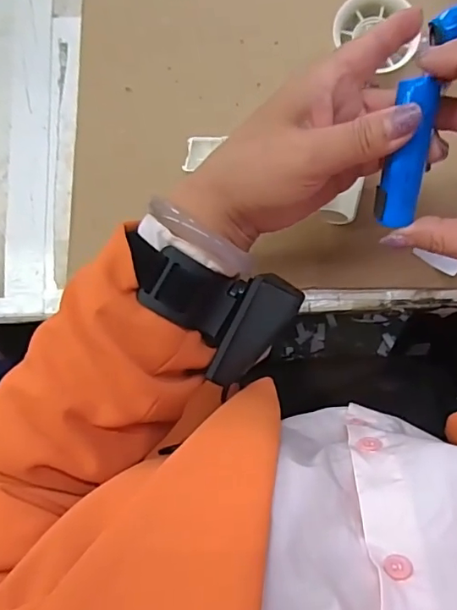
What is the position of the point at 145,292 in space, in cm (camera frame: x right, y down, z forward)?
(-4.3, -0.6, 28.0)

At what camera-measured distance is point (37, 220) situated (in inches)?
16.11

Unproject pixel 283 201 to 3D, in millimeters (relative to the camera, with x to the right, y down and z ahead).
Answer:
(28, -51, 257)

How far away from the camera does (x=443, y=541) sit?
8.01 inches

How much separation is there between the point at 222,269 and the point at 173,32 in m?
0.235

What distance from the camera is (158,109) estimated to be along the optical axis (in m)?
0.411

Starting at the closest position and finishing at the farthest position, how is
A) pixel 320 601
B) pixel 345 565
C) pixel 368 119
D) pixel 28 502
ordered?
pixel 320 601
pixel 345 565
pixel 368 119
pixel 28 502

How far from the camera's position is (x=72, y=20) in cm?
43.1

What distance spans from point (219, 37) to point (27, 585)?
38.5cm

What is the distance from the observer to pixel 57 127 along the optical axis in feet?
1.377

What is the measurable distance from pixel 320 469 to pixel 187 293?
11.5 cm

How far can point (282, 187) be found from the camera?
0.253m

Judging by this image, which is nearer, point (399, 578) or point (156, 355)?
point (399, 578)

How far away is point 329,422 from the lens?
329 mm

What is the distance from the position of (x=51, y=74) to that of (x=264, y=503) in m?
0.372

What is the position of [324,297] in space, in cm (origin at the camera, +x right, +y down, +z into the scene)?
(7.1, -0.5, 37.2)

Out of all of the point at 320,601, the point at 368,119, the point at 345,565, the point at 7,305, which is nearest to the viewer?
the point at 320,601

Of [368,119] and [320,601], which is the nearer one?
[320,601]

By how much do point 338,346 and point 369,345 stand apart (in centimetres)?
6.7

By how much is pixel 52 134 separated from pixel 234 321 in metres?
0.234

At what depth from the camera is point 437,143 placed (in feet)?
0.841

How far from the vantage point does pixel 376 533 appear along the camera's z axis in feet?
0.725

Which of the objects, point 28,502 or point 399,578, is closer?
point 399,578
